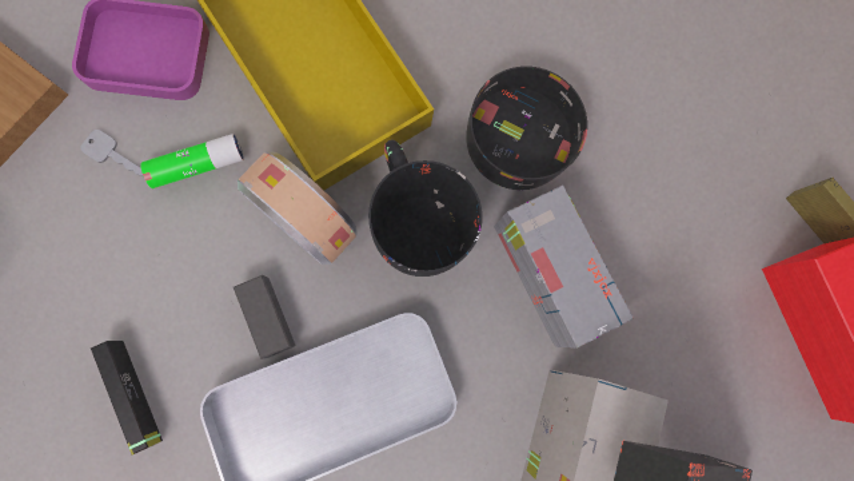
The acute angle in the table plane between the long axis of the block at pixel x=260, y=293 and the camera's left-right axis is 67°.
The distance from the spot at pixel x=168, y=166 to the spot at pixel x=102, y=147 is 63 millimeters.
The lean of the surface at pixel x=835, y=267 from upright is 90°.
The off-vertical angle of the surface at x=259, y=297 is 90°.
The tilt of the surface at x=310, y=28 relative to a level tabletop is 0°.
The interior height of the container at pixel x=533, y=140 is 34 millimeters.
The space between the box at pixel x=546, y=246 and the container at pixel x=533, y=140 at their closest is 11 millimeters.
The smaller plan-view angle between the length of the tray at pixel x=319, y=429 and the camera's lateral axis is 22°.
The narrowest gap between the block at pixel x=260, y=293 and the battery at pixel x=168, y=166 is 91 millimeters.
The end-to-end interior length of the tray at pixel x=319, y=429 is 165 millimeters.
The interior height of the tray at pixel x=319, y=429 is 20 millimeters.
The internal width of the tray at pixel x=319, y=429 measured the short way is 80 millimeters.
